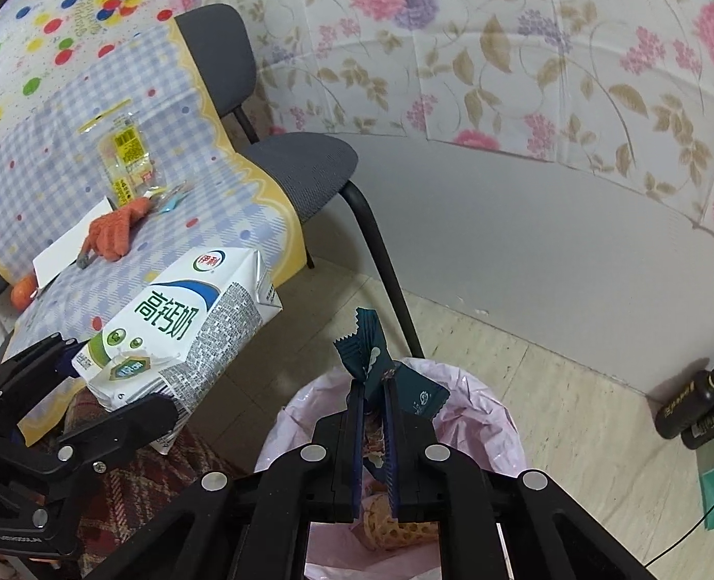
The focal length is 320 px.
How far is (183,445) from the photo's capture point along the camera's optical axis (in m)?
0.230

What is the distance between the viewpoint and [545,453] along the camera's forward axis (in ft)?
1.497

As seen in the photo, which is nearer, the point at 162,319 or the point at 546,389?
the point at 162,319

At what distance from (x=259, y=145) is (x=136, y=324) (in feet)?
1.425

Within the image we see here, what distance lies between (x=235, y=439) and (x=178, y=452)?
0.463m

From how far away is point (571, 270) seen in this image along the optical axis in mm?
444

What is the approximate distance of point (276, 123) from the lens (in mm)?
689

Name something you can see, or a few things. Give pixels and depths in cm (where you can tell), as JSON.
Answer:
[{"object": "orange glove", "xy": [113, 229], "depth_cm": 31.1}, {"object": "grey chair", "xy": [304, 167], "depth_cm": 32.4}, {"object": "white card", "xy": [66, 255]}, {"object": "dark teal snack wrapper", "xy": [366, 342], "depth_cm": 12.4}, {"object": "carton", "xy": [185, 332], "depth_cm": 13.0}]

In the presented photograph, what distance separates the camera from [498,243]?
0.523 metres

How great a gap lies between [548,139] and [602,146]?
3.16 inches

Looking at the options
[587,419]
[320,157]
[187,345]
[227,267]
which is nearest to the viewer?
[187,345]

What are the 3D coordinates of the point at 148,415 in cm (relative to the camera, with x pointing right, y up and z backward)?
(-7.6, -4.3, -9.0)

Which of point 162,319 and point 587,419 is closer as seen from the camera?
point 162,319

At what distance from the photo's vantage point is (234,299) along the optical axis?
0.144 meters

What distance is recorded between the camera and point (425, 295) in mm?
772

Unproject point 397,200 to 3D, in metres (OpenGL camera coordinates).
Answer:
(0.081, 0.182, -0.623)

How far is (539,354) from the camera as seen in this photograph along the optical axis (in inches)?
23.59

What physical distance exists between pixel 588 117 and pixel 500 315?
45.4 centimetres
